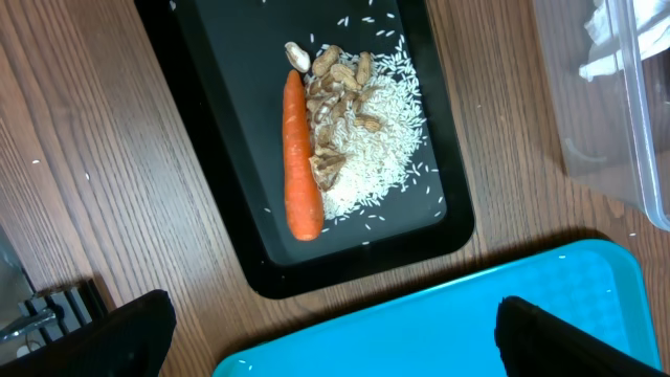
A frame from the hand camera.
wrist-cam vertical offset from the gripper's centerline to the black tray at x=217, y=38: 6 centimeters up.
the carrot at x=300, y=190 offset from gripper (L/R): 3 centimeters to the left.
the black tray at x=217, y=38 forward offset from the gripper tips along the tool axis: 22 centimeters.
the black tray at x=217, y=38 horizontal side vs hand: Left.
depth at the carrot at x=300, y=190: 27 centimeters.
